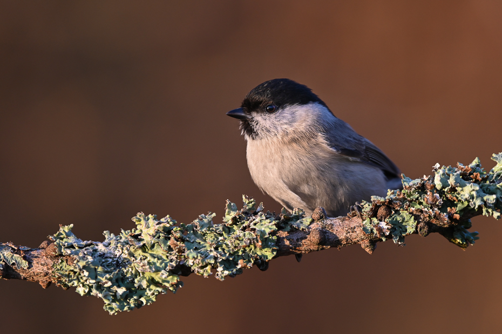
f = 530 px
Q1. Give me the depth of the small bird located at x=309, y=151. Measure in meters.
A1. 0.167 meters.

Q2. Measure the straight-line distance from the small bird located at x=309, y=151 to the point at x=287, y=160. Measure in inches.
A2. 0.3 inches.

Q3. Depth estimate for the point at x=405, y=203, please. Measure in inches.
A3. 4.8 inches.

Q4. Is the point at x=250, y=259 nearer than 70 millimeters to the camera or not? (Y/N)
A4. N.

